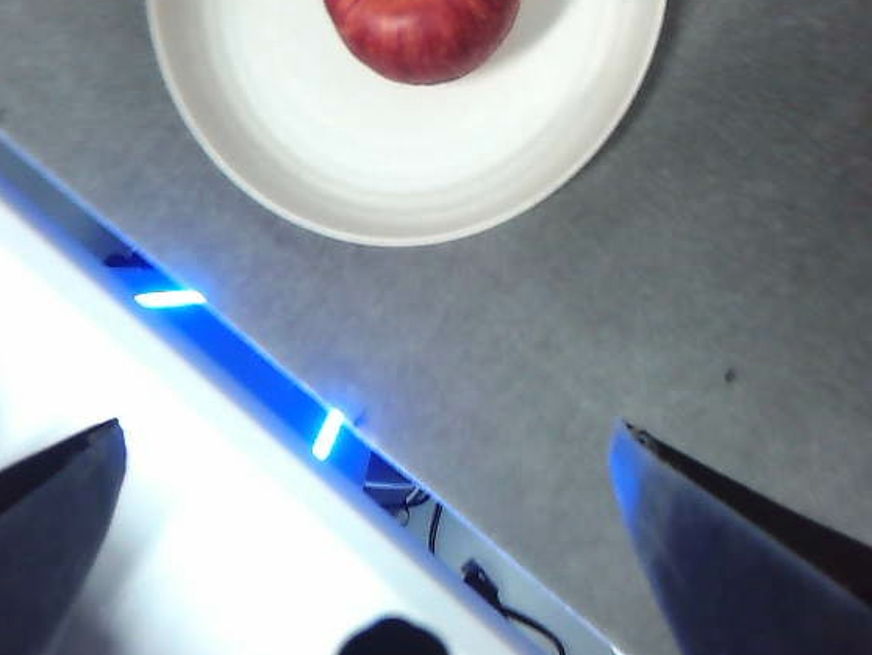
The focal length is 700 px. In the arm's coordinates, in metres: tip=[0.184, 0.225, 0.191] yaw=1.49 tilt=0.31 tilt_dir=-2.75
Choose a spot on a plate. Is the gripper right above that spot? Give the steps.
Plate: at (366, 158)
Where the gripper would land: (440, 318)
Error right in the picture: about -0.033 m
Error up in the picture: about 0.070 m
Picture right, in the arm's axes = (cos(yaw), sin(yaw)) = (cos(1.49), sin(1.49)) = (0.081, 0.997)
Picture up, in the arm's axes = (-sin(yaw), cos(yaw)) = (-0.997, 0.081)
Move = error right * picture right + error up * picture up = -0.033 * (0.081, 0.997) + 0.070 * (-0.997, 0.081) = (-0.072, -0.027) m
Target = tip + move = (0.184, 0.225) + (-0.072, -0.027) = (0.112, 0.198) m
Distance to move = sqrt((-0.072)^2 + (-0.027)^2) = 0.077 m
Lined up (within 0.02 m)? 0.077 >= 0.02, so no
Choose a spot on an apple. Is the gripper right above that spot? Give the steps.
Apple: at (422, 2)
Where the gripper would land: (440, 318)
Error right in the picture: about -0.004 m
Error up in the picture: about 0.113 m
Picture right, in the arm's axes = (cos(yaw), sin(yaw)) = (cos(1.49), sin(1.49)) = (0.081, 0.997)
Picture up, in the arm's axes = (-sin(yaw), cos(yaw)) = (-0.997, 0.081)
Move = error right * picture right + error up * picture up = -0.004 * (0.081, 0.997) + 0.113 * (-0.997, 0.081) = (-0.113, 0.005) m
Target = tip + move = (0.184, 0.225) + (-0.113, 0.005) = (0.071, 0.230) m
Distance to move = sqrt((-0.113)^2 + 0.005^2) = 0.113 m
Lined up (within 0.02 m)? 0.113 >= 0.02, so no
